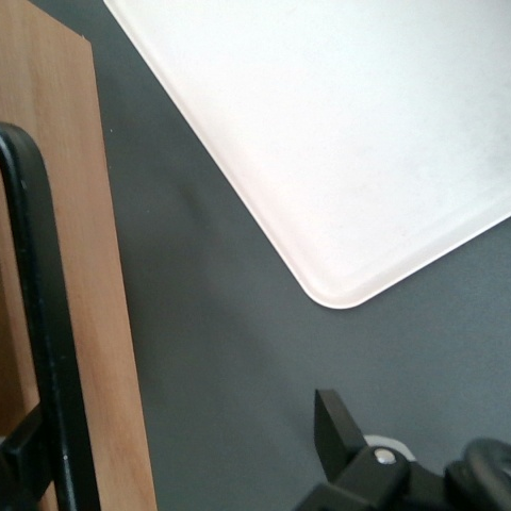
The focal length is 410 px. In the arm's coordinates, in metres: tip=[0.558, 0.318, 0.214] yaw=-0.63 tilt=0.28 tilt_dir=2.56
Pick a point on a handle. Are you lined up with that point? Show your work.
Handle: pixel (15, 149)
Going straight down, the gripper lands at: (276, 278)
Offset right in the picture: about -0.036 m
Offset up in the picture: about 0.089 m
Picture right, in the arm's axes = (cos(yaw), sin(yaw)) = (cos(-0.63), sin(-0.63)) = (0.808, -0.589)
Picture up, in the arm's axes = (-sin(yaw), cos(yaw)) = (0.589, 0.808)
Move = offset right * picture right + offset up * picture up = -0.036 * (0.808, -0.589) + 0.089 * (0.589, 0.808) = (0.023, 0.093) m
New position = tip + move = (0.558, 0.318) + (0.023, 0.093) = (0.581, 0.411) m
Length of the move = sqrt(0.023^2 + 0.093^2) = 0.096 m
Lined up (within 0.02 m)? 0.096 >= 0.02, so no
